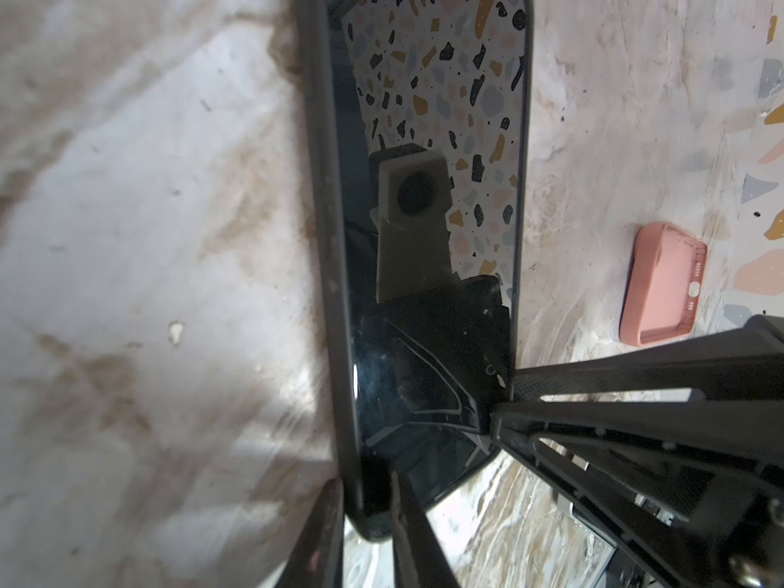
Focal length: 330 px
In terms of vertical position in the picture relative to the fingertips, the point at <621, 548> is further down.
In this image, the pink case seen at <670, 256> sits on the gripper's right.
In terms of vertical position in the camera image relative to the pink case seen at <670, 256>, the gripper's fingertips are further down.
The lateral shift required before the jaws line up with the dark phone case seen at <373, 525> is 3 mm to the right.
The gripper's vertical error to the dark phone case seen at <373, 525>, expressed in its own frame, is 10 mm down.
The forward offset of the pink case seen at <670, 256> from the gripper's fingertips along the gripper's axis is 168 mm.
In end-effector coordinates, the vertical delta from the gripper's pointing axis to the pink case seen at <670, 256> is 12 mm up.
